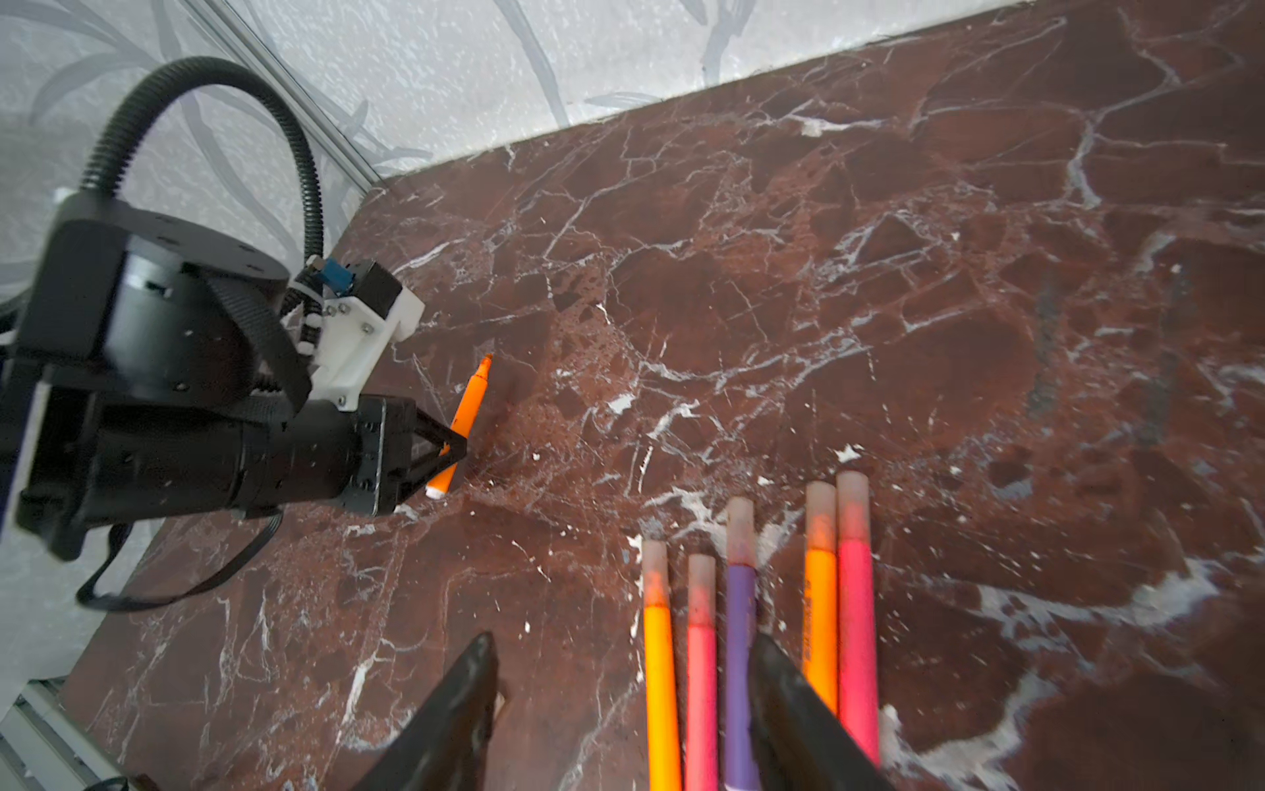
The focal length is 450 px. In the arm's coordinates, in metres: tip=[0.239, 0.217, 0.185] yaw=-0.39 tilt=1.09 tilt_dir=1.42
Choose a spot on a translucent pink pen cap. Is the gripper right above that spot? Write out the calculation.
Translucent pink pen cap: at (740, 534)
Where the gripper would land: (752, 684)
Gap right in the image ≈ 0.007 m (measured in the arm's xy plane; from this camera angle, the point appears left of the landing spot)
Gap up in the image ≈ 0.068 m
Image right, in the arm's axes = (cos(yaw), sin(yaw)) = (cos(-0.39), sin(-0.39)) = (0.925, -0.380)
Image up, in the arm's axes = (-sin(yaw), cos(yaw)) = (0.380, 0.925)
Move = gap right * image right + gap up * image up = 0.007 * (0.925, -0.380) + 0.068 * (0.380, 0.925) = (0.032, 0.060) m
Goal = tip + move = (0.239, 0.217) + (0.032, 0.060) = (0.271, 0.277) m
Distance to move = sqrt(0.032^2 + 0.060^2) = 0.068 m
Lined up (within 0.02 m)? 0.068 >= 0.02, so no
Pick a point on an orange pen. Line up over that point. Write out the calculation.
Orange pen: at (472, 399)
Where the gripper would land: (752, 684)
Gap right in the image ≈ -0.196 m
Gap up in the image ≈ 0.196 m
Image right, in the arm's axes = (cos(yaw), sin(yaw)) = (cos(-0.39), sin(-0.39)) = (0.925, -0.380)
Image up, in the arm's axes = (-sin(yaw), cos(yaw)) = (0.380, 0.925)
Move = gap right * image right + gap up * image up = -0.196 * (0.925, -0.380) + 0.196 * (0.380, 0.925) = (-0.107, 0.256) m
Goal = tip + move = (0.239, 0.217) + (-0.107, 0.256) = (0.132, 0.473) m
Distance to move = sqrt((-0.107)^2 + 0.256^2) = 0.277 m
Lined up already (within 0.02 m)? 0.277 >= 0.02, so no
